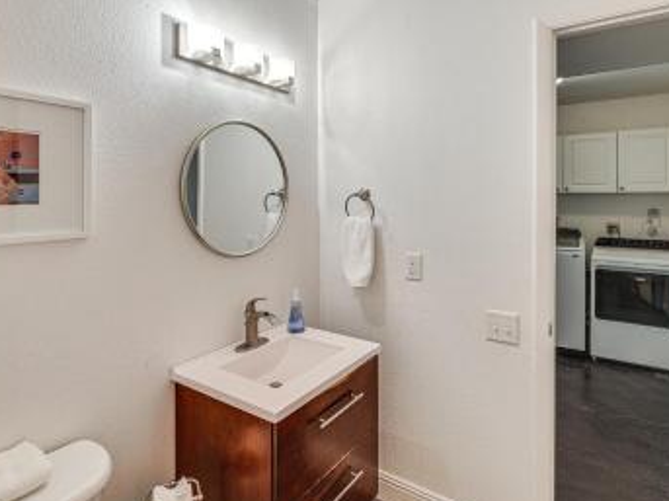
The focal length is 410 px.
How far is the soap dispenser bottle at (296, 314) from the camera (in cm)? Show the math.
Endpoints: (296, 289), (296, 333)
Physical span: about 19.7 cm
Span in pixels = 333 - 289 = 44 px
Depth = focal length * physical span / span in pixels = 410 * 19.7 / 44 = 183.6 cm
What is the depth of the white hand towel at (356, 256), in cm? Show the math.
Endpoints: (358, 215), (358, 287)
Physical span: about 33.2 cm
Span in pixels = 287 - 215 = 72 px
Depth = focal length * physical span / span in pixels = 410 * 33.2 / 72 = 189.1 cm
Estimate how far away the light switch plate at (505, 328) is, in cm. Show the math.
Endpoints: (503, 311), (503, 344)
Physical span: about 12.9 cm
Span in pixels = 344 - 311 = 33 px
Depth = focal length * physical span / span in pixels = 410 * 12.9 / 33 = 160.3 cm
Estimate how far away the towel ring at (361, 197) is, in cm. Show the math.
Endpoints: (343, 208), (375, 208)
Physical span: about 14.9 cm
Span in pixels = 375 - 343 = 32 px
Depth = focal length * physical span / span in pixels = 410 * 14.9 / 32 = 190.9 cm
